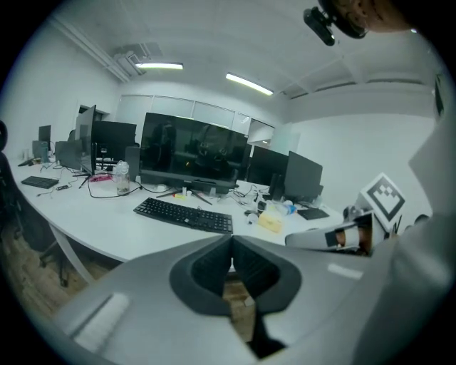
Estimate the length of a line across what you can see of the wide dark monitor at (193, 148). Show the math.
Actual size ≈ 37.3 cm
Opposite edges: (187, 184), (199, 121)
Size in the image = sqrt((199 - 187)^2 + (184 - 121)^2) = 64 px
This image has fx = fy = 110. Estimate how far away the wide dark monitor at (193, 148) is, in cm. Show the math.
Depth = focal length * actual size / size in the image = 110 * 37.3 / 64 = 64.1 cm
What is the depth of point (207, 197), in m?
0.738
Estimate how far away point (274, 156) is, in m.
1.048
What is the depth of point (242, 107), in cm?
280.2
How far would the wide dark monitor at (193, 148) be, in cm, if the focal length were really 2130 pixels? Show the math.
Depth = focal length * actual size / size in the image = 2130 * 37.3 / 64 = 1241.4 cm
